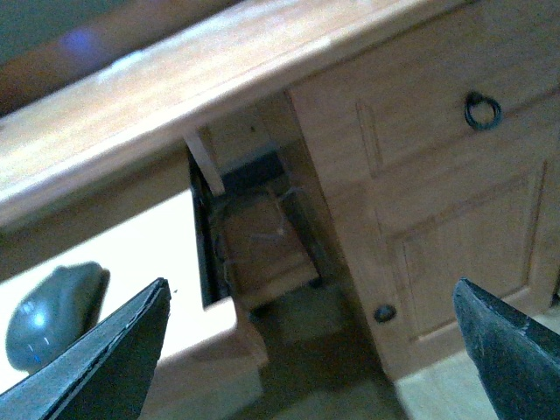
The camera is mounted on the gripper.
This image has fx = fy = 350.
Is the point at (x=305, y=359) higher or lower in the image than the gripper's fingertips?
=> In the image, the point at (x=305, y=359) appears lower than the gripper's fingertips.
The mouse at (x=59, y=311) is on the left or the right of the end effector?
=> Looks like left.
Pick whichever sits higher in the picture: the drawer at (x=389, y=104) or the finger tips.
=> The drawer at (x=389, y=104) is higher in the picture.
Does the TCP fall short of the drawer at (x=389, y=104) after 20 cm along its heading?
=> yep
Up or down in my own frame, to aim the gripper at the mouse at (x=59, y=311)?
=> It's down.
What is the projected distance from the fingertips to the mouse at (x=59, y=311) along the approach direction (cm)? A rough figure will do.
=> About 10 cm.
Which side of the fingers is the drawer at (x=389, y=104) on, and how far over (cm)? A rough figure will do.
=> Approximately 11 cm right.
